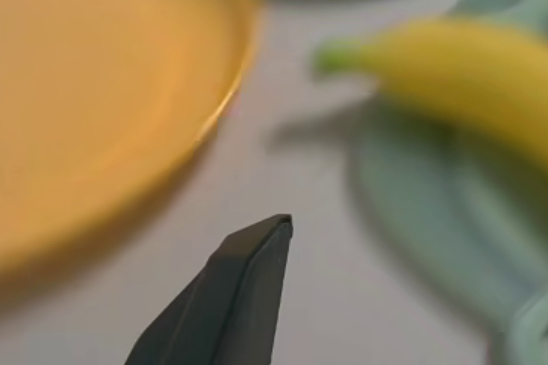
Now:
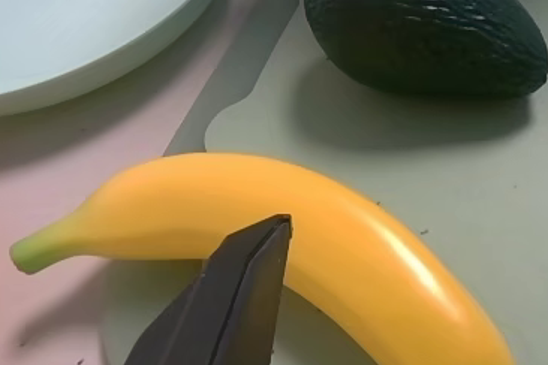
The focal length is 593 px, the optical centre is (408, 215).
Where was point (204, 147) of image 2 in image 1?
hidden
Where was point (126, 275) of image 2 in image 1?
[382, 115]
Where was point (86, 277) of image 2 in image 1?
[343, 107]
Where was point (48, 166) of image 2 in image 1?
[323, 11]
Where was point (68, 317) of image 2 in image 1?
[324, 132]
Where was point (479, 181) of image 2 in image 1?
out of view
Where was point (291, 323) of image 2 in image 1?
[529, 198]
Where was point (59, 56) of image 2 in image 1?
out of view
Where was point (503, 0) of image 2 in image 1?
out of view
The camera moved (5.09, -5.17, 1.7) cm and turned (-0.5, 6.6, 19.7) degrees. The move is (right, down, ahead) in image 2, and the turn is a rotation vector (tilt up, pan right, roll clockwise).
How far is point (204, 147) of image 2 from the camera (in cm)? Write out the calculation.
In image 1: hidden, so can't triangulate
Estimated depth ≈ 23.9 cm
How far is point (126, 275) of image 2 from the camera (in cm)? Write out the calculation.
In image 1: (382, 115)
Lens distortion: small
Without the rotation = (382, 115) rotated by (0.5, -6.6, -19.7) degrees = (280, 135)
Disparity in x = 280 − 126 = 154 px
Pixels from centre = 280 − 408 = -128 px
Depth = (focal length × move right − pixels from centre × move ahead) ÷ disparity = (593 × 5.09 − (-128) × 1.7) ÷ 154 = (3018.37 − (-217.6)) ÷ 154 = 3235.97 ÷ 154 = 21.0 cm
